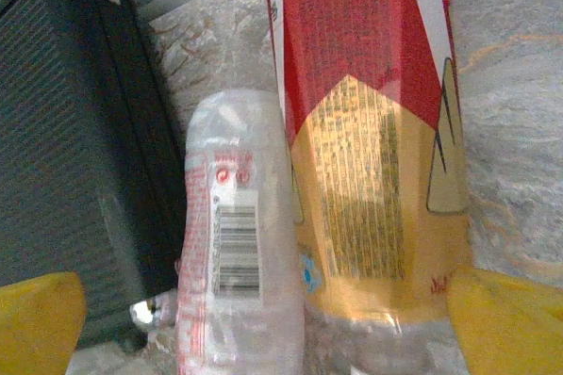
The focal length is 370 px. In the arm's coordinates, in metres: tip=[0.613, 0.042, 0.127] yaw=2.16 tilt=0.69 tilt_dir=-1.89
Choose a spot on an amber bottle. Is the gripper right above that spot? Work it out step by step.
Amber bottle: pixel (374, 158)
Spot straight below the gripper: (316, 259)
Offset right in the image: about 0.021 m
Offset up in the image: about 0.034 m
Image right, in the arm's axes = (cos(yaw), sin(yaw)) = (cos(2.16), sin(2.16)) = (-0.556, 0.831)
Image up, in the arm's axes = (-sin(yaw), cos(yaw)) = (-0.831, -0.556)
Move = offset right * image right + offset up * image up = 0.021 * (-0.556, 0.831) + 0.034 * (-0.831, -0.556) = (-0.040, -0.001) m
New position = tip + move = (0.613, 0.042) + (-0.040, -0.001) = (0.573, 0.041) m
Length of the move = sqrt((-0.040)^2 + (-0.001)^2) = 0.040 m
Lined up (within 0.02 m)? 0.040 >= 0.02, so no
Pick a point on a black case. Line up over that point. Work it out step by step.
Black case: pixel (44, 139)
Spot straight below the gripper: (316, 259)
Offset right in the image: about -0.151 m
Offset up in the image: about 0.051 m
Image right, in the arm's axes = (cos(yaw), sin(yaw)) = (cos(2.16), sin(2.16)) = (-0.556, 0.831)
Image up, in the arm's axes = (-sin(yaw), cos(yaw)) = (-0.831, -0.556)
Move = offset right * image right + offset up * image up = -0.151 * (-0.556, 0.831) + 0.051 * (-0.831, -0.556) = (0.042, -0.154) m
New position = tip + move = (0.613, 0.042) + (0.042, -0.154) = (0.655, -0.112) m
Length of the move = sqrt(0.042^2 + (-0.154)^2) = 0.160 m
Already lined up (within 0.02 m)? 0.160 >= 0.02, so no
